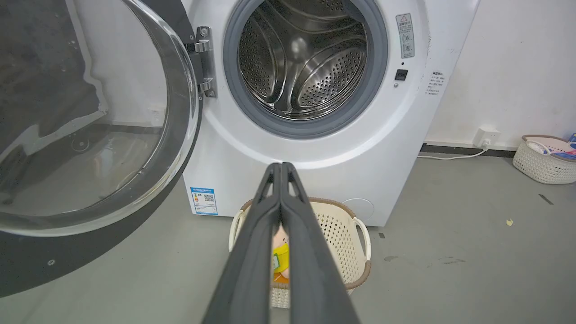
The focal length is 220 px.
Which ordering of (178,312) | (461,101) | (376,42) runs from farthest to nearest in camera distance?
(461,101) > (178,312) > (376,42)

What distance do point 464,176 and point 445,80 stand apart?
771 millimetres

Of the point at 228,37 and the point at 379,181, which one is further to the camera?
the point at 379,181

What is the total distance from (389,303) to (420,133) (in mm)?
416

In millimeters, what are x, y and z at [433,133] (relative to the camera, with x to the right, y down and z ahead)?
(746, -114, 1074)

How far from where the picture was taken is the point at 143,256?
59.6cm

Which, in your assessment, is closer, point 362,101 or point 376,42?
point 376,42

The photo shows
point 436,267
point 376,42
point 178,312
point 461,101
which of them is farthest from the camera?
point 461,101

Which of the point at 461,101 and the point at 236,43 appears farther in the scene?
the point at 461,101

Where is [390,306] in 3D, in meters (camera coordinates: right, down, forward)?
(0.258, 0.360, 0.515)

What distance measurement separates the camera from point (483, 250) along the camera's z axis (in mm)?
650

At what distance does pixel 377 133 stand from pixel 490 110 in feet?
2.980

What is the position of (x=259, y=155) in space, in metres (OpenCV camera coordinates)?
(-0.064, -0.003, 0.567)

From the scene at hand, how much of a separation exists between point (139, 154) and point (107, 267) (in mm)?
431

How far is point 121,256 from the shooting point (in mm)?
592

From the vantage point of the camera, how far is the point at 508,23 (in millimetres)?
797

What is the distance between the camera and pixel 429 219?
75.3 centimetres

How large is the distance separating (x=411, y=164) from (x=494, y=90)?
2.666 ft

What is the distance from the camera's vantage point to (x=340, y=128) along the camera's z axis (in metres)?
0.527

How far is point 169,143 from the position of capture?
1.207 ft

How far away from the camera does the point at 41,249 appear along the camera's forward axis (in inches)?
9.96

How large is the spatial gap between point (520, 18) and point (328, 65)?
0.809 meters

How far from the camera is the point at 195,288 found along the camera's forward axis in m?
0.532
